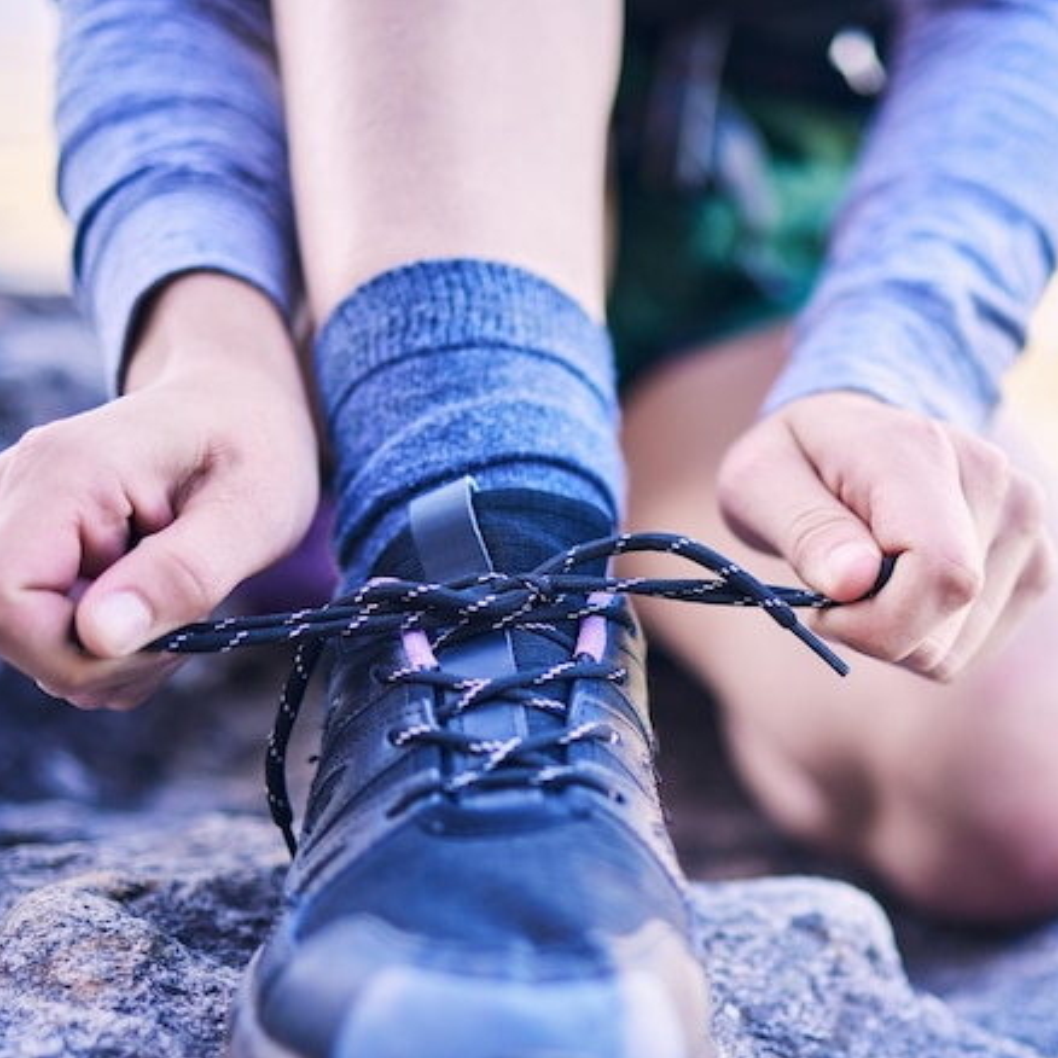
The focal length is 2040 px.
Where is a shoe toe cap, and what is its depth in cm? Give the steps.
Pixel: (489, 1010)
Endpoints: (262, 1006), (701, 1020)
Span in pixels = sqrt((701 - 262)^2 + (1020 - 1006)^2) = 439 px
Real span: about 9.2 cm
Distance = focal length * real span / span in pixels = 2040 * 9.2 / 439 = 42.8 cm
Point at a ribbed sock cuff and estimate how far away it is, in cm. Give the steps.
Pixel: (462, 394)
Endpoints: (327, 419), (612, 370)
Span in pixels = sqrt((612 - 327)^2 + (419 - 370)^2) = 289 px
Real span: about 8.4 cm
Distance = focal length * real span / span in pixels = 2040 * 8.4 / 289 = 59.3 cm
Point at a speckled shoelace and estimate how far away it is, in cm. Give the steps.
Pixel: (493, 614)
Endpoints: (153, 643), (892, 564)
Span in pixels = sqrt((892 - 153)^2 + (643 - 564)^2) = 743 px
Real span: about 19.3 cm
Distance = focal length * real span / span in pixels = 2040 * 19.3 / 743 = 53.0 cm
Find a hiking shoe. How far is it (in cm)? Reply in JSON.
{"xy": [481, 894], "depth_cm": 44.6}
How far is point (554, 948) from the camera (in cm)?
43.5
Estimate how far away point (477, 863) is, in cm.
45.5
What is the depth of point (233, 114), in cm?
68.6
